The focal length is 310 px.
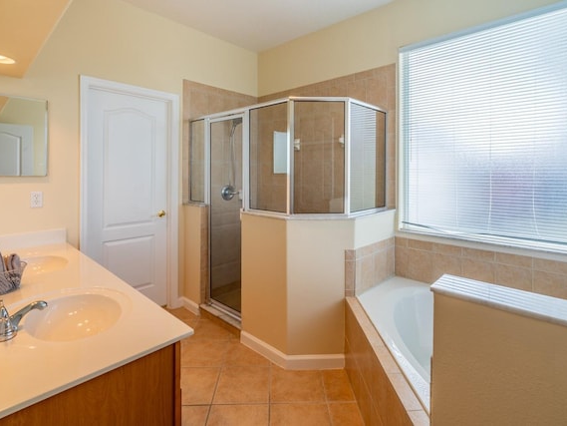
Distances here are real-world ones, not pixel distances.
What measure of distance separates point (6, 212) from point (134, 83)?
1.35 meters

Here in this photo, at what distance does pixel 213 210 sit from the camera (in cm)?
291

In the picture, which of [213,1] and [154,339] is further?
[213,1]

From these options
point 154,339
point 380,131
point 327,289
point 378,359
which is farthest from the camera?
point 380,131

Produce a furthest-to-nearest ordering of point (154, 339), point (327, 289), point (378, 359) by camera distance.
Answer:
point (327, 289), point (378, 359), point (154, 339)

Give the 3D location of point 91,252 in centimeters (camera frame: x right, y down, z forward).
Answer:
(-154, 32, 253)

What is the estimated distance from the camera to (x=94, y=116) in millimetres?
2485

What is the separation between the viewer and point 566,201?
1.78m

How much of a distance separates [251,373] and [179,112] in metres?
2.33

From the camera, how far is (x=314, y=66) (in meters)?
3.02

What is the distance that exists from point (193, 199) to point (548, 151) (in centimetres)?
278

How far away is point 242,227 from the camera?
7.89 ft

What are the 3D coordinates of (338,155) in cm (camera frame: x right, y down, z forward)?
(40, -42, 226)

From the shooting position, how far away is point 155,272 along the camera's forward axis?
9.58ft

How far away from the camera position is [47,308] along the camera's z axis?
1.21 meters

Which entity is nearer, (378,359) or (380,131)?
(378,359)

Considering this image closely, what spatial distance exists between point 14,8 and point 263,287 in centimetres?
189

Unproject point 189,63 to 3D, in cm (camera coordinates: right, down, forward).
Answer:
(-90, -143, 300)

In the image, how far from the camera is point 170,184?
9.64 ft

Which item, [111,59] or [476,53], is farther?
[111,59]

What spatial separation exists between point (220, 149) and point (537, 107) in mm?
2351

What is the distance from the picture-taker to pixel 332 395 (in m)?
1.85

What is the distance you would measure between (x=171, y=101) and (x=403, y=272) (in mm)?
2545
